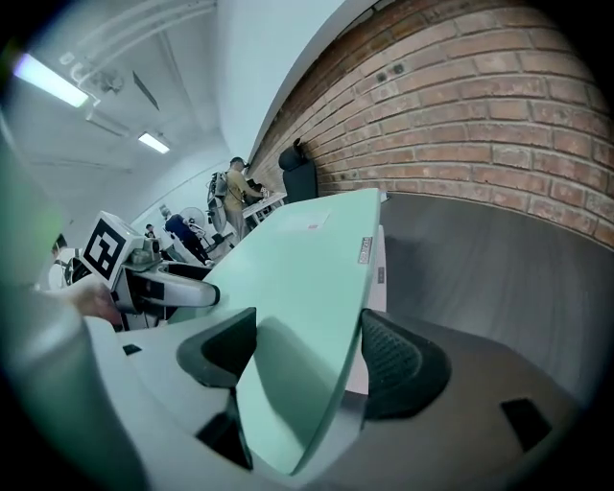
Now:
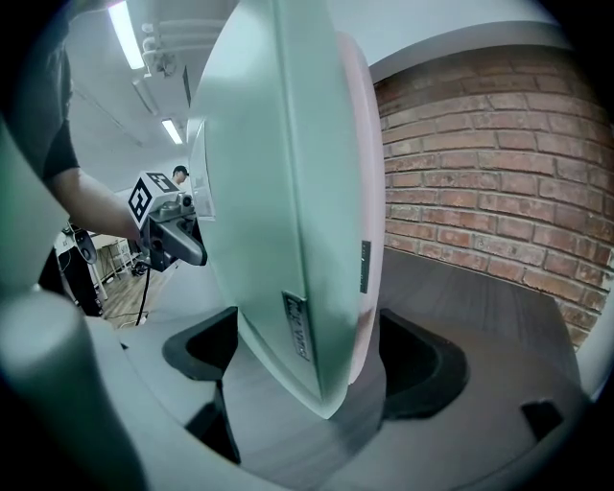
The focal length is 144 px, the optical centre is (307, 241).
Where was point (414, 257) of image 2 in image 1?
[522, 217]
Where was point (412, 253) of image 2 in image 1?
[520, 212]
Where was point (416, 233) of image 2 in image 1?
[527, 185]
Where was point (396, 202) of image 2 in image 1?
[499, 141]
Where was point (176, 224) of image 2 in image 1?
moved
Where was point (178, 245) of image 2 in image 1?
moved
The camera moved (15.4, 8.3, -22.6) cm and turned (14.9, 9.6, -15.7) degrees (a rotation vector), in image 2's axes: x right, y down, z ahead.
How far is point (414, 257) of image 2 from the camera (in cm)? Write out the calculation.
Same point in image 1: (522, 217)
Lens distortion: too large to triangulate
Estimated depth ≈ 44.5 cm
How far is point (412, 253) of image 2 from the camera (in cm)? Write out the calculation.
Same point in image 1: (520, 212)
Lens distortion: too large to triangulate
Estimated depth ≈ 47.2 cm
